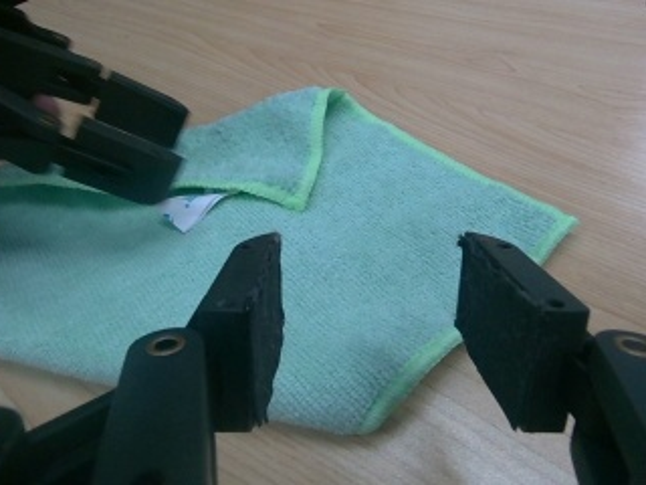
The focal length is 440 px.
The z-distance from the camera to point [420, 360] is 14.7 cm.
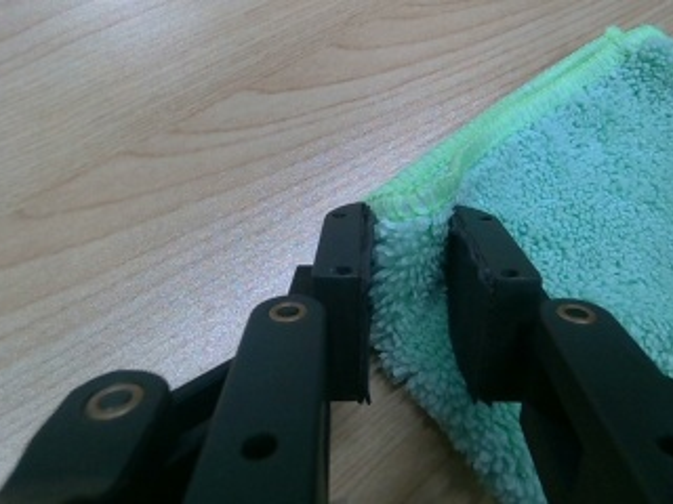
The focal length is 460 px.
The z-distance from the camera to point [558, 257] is 10.2 cm.
